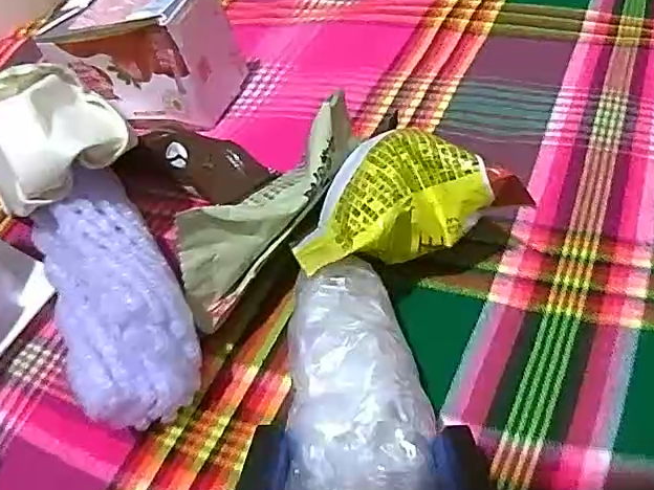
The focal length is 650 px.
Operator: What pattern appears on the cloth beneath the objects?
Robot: A multicoloured plaid pattern
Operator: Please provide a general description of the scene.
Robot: Several crumpled wrappers, a fuzzy lavender item and a small printed box are lying on a brightly coloured cloth. In the foreground, a bundle of clear plastic is positioned between the dark jaws of a gripper.
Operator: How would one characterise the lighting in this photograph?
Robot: Bright, with distinct shadows
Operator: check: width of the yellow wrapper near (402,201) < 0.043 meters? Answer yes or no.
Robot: yes
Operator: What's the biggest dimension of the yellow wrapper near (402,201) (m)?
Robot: roughly 0.049 meters
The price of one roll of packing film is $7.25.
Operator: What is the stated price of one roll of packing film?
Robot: $7.25
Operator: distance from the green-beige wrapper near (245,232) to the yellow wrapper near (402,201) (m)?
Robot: roughly 0.044 meters
